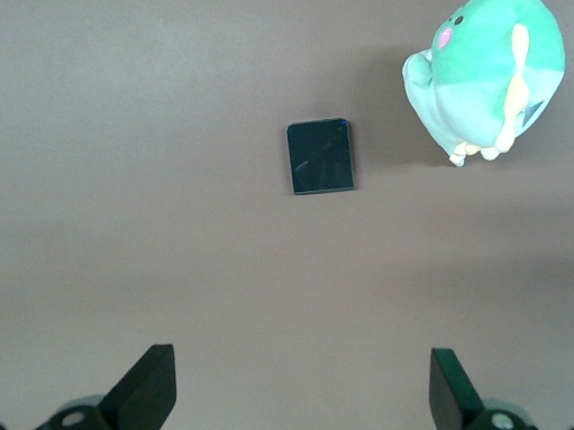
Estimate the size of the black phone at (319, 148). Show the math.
Real size ≈ 8.4 cm
Endpoints: (317, 121), (324, 193)
Size in the image = √((324 - 317)² + (193 - 121)²) = 72 px
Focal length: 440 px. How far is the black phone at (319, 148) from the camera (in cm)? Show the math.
Distance from the camera = focal length · real size / size in the image = 440 · 8.4 / 72 = 51.3 cm
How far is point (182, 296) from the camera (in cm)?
55.8
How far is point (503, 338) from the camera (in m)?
0.555
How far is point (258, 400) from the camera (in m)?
0.583
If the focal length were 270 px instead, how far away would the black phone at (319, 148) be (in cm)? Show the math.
Distance from the camera = focal length · real size / size in the image = 270 · 8.4 / 72 = 31.5 cm
